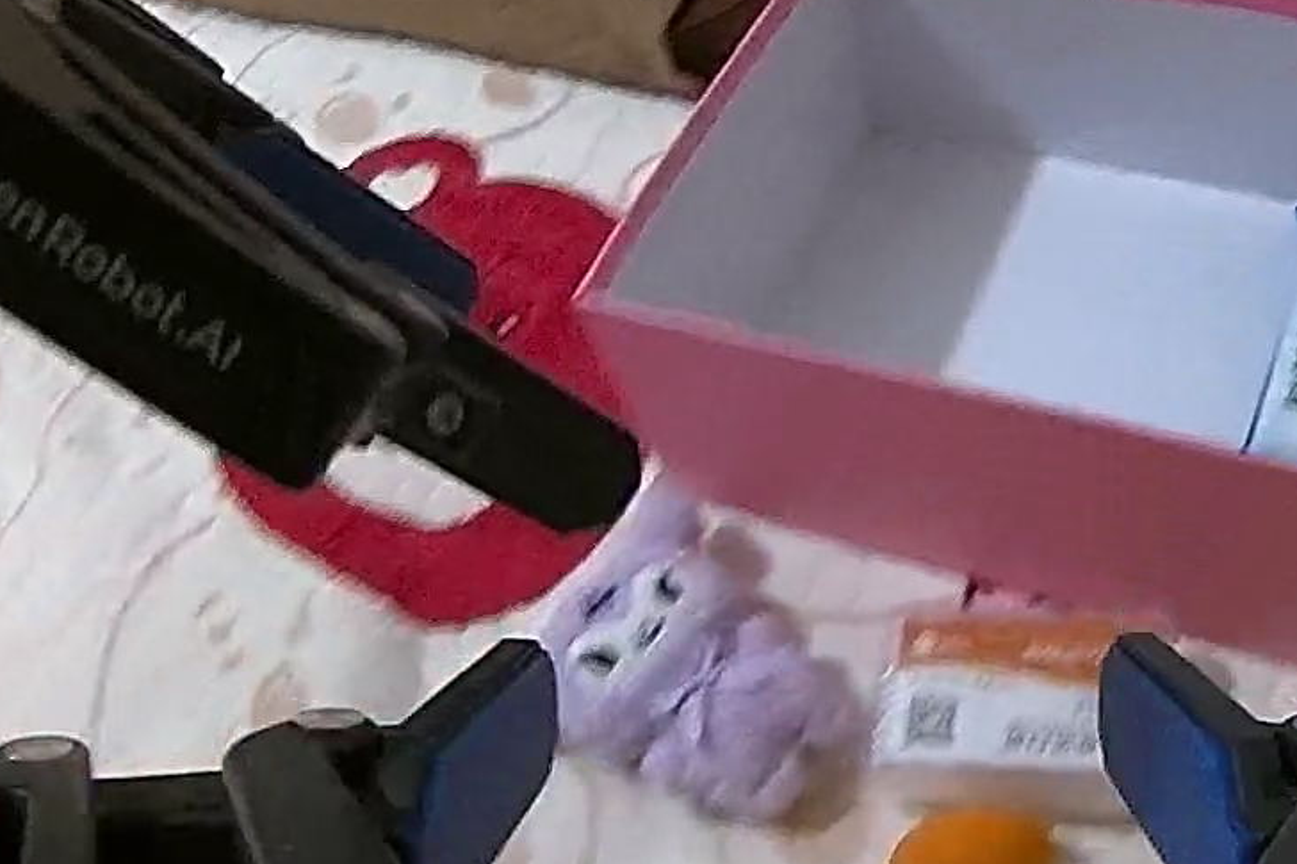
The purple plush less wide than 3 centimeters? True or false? False.
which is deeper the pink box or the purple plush The pink box.
